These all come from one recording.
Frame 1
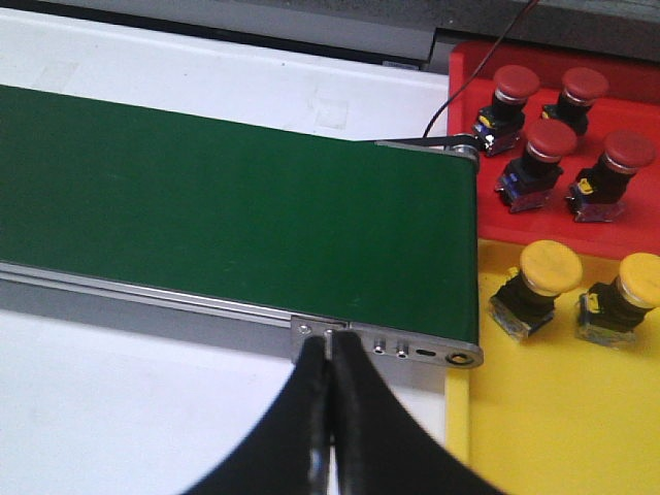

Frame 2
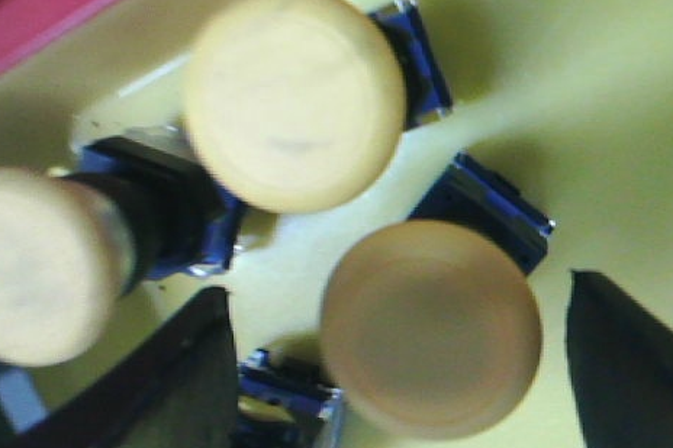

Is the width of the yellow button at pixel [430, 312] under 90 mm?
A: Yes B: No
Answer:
A
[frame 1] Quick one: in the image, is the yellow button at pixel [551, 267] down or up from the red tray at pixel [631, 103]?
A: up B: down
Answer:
B
